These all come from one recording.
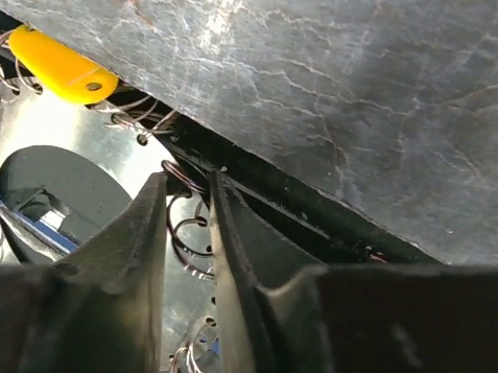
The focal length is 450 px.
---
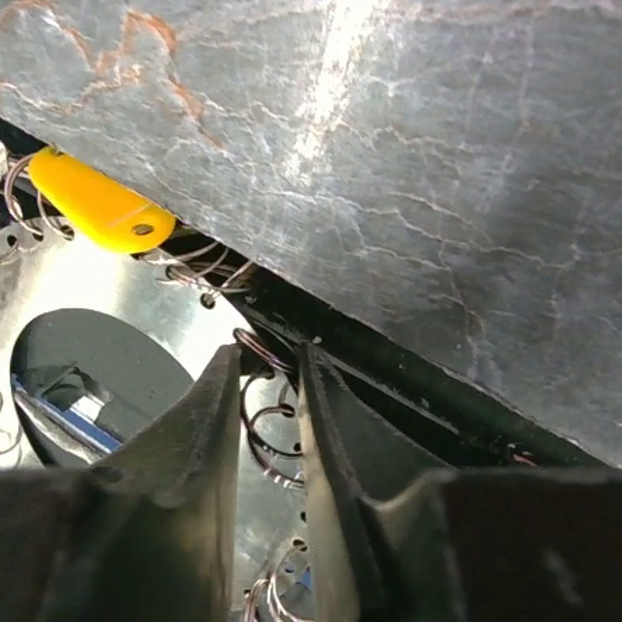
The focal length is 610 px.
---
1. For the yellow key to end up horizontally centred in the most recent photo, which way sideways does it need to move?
right
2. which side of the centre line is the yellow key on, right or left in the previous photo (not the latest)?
left
